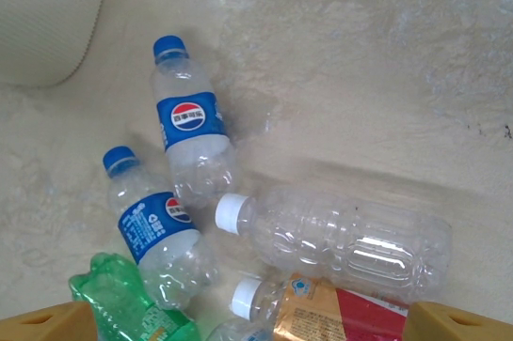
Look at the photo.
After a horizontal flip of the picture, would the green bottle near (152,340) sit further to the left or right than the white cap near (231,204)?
right
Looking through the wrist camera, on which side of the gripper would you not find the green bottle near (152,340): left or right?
right
